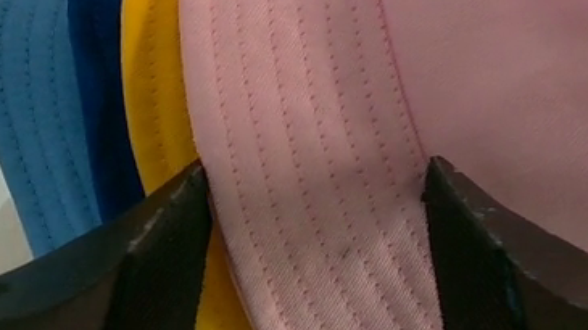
> Shove the brim @ (310,152) toward the pink hat @ (561,7): does it go right or left in this picture?
Right.
> If y counts upward from the bottom of the image, does max(y of the brim @ (310,152), y of the pink hat @ (561,7)) equal the y of the brim @ (310,152)?
No.
> Pulling the pink hat @ (561,7) to centre it in the picture: is the leading edge its left or right side?
Left.
